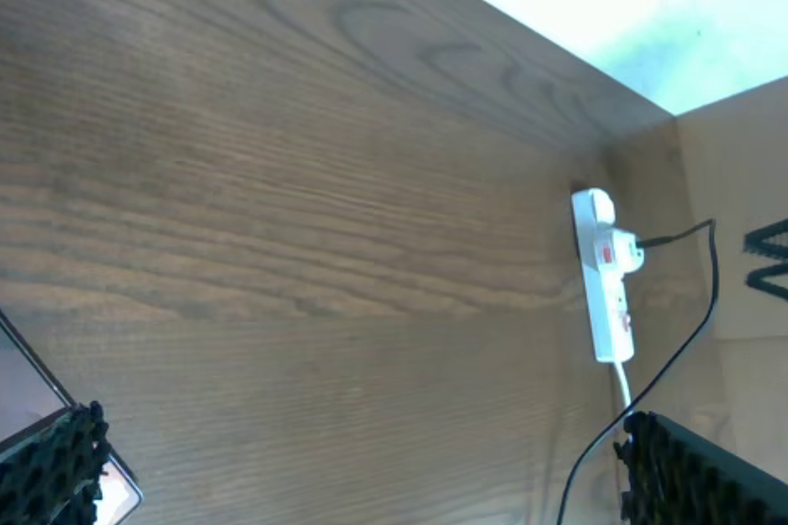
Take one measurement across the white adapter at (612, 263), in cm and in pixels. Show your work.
True span ~ 20.4 cm
Opposite edges: (601, 191), (628, 359)
Span in the image = sqrt((628 - 601)**2 + (359 - 191)**2) = 170 px
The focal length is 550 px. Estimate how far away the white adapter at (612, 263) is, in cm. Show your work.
Distance = focal length * true span / span in the image = 550 * 20.4 / 170 = 66.0 cm
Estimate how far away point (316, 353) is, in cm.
37.9
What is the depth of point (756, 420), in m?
0.874
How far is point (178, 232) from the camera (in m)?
0.327
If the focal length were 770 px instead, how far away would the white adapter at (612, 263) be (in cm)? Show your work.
Distance = focal length * true span / span in the image = 770 * 20.4 / 170 = 92.4 cm
